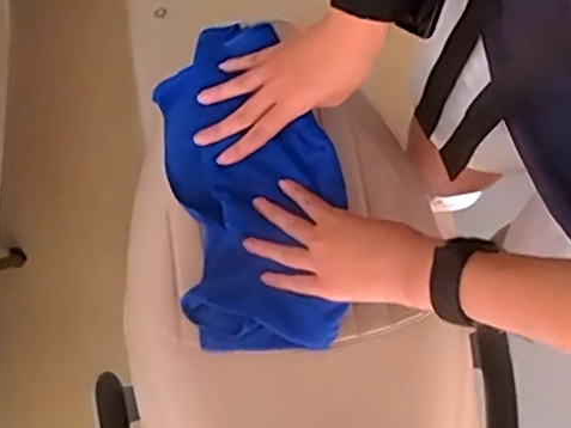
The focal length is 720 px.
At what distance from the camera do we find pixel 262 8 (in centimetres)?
109.2

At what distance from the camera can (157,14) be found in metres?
1.08

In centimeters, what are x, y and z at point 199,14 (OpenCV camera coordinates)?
(-13.2, -30.4, 109.2)

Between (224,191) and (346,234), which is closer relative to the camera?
(346,234)

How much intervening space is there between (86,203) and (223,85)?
116.2 centimetres

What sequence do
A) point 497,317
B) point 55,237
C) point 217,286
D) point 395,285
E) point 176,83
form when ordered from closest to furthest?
point 497,317 < point 395,285 < point 217,286 < point 176,83 < point 55,237

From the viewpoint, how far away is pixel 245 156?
623 millimetres

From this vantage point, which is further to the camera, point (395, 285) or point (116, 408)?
point (116, 408)

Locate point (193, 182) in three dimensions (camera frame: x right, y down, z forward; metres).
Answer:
(-0.081, -0.028, 0.630)

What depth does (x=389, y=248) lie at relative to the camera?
0.51m

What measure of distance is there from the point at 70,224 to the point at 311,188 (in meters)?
1.20

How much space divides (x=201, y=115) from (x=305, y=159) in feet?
0.36

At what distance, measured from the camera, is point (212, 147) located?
63.0 cm

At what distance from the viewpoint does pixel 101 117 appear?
5.612 feet

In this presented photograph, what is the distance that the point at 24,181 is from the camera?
162.3 centimetres

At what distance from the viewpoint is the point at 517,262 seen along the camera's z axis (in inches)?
17.45

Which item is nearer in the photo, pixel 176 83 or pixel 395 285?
pixel 395 285

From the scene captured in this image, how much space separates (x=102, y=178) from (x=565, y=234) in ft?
4.49

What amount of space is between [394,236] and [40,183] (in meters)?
1.30

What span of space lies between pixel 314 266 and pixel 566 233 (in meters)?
0.18

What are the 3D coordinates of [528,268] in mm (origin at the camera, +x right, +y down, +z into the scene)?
(145, 33, 433)

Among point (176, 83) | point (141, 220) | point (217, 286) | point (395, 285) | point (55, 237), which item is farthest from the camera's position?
point (55, 237)

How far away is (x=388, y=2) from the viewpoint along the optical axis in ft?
1.72
